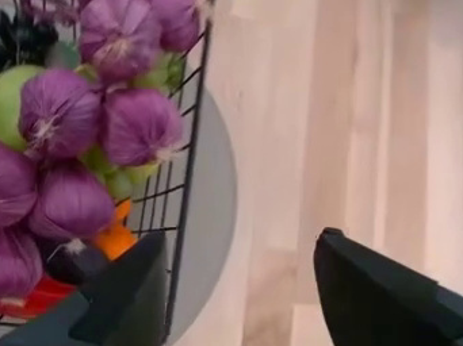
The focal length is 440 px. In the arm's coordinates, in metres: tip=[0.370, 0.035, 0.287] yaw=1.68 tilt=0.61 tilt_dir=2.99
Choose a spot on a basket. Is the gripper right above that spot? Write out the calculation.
Basket: at (184, 192)
Spot straight below the gripper: (148, 271)
Offset right in the image ≈ 0.014 m
Offset up in the image ≈ 0.050 m
Image right, in the arm's axes = (cos(yaw), sin(yaw)) = (cos(1.68), sin(1.68)) = (-0.109, 0.994)
Image up, in the arm's axes = (-sin(yaw), cos(yaw)) = (-0.994, -0.109)
Move = offset right × image right + offset up × image up = 0.014 × (-0.109, 0.994) + 0.050 × (-0.994, -0.109) = (-0.051, 0.008) m
New position = tip + move = (0.370, 0.035) + (-0.051, 0.008) = (0.319, 0.043) m
Length of the move = √((-0.051)² + 0.008²) = 0.052 m
Lined up (within 0.02 m)? 0.052 ≥ 0.02, so no
